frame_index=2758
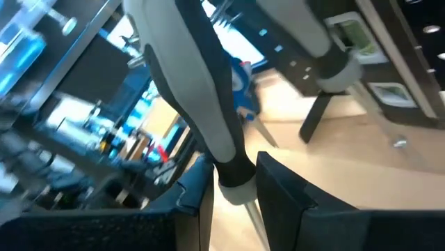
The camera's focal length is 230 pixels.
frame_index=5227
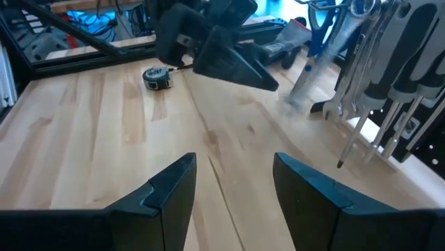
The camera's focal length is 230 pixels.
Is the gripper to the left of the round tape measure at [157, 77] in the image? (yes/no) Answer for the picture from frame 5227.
No.
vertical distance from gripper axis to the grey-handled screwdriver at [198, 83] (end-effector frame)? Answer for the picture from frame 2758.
For the arm to point straight at the grey-handled screwdriver at [198, 83], its up/down shift in the gripper's own frame is 41 millimeters up.
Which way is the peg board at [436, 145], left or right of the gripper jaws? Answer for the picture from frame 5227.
The lateral correction needed for the peg board at [436, 145] is to the right.
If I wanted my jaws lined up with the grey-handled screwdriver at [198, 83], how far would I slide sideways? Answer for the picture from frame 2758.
Relative to the jaws, the side-to-side position of the grey-handled screwdriver at [198, 83] is 18 millimeters to the left.
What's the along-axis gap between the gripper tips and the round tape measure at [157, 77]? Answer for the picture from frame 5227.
The round tape measure at [157, 77] lies ahead of the gripper tips, along the gripper axis, by 390 millimeters.
